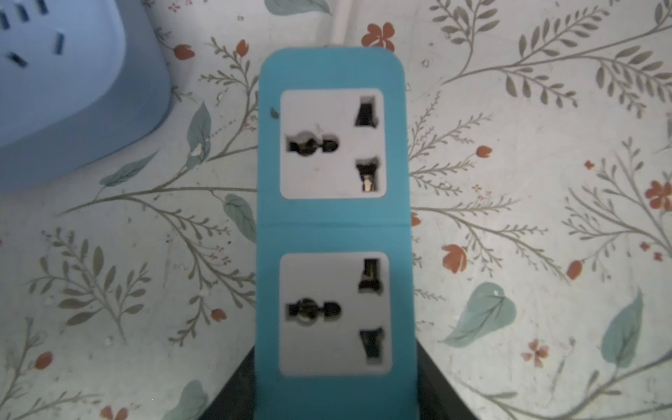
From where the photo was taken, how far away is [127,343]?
100mm

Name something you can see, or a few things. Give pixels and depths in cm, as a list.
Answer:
- teal socket strip [333,218]: 7.1 cm

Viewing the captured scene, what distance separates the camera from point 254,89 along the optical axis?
11.0 cm

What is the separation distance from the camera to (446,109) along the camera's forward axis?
0.357 feet

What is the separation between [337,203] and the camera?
0.235ft

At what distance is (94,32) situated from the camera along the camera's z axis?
0.080m

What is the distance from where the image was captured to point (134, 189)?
0.106 metres

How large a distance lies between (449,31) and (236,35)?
101 mm

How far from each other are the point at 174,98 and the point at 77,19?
34mm

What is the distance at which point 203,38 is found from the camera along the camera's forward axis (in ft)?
0.367

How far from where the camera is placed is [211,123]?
0.108 meters

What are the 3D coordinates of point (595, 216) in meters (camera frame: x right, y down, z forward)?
(0.115, 0.002, 0.104)

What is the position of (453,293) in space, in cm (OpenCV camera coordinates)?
(5.0, 3.4, 10.2)

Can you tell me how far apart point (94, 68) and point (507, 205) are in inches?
6.50

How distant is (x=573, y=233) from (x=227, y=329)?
0.156 metres
